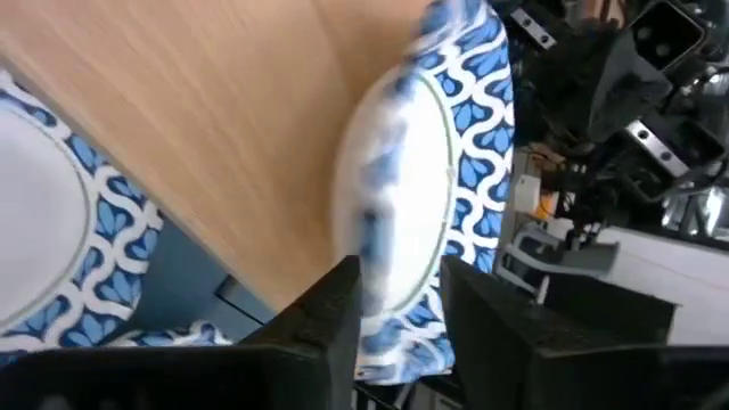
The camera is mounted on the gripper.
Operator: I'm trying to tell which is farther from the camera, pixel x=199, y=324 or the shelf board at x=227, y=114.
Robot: pixel x=199, y=324
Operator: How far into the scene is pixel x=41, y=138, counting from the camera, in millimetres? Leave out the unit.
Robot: 184
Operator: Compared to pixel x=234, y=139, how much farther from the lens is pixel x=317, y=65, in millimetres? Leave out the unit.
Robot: 24
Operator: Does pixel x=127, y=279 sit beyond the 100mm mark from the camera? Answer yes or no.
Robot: Yes.
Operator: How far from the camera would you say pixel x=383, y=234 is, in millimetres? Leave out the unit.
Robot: 131
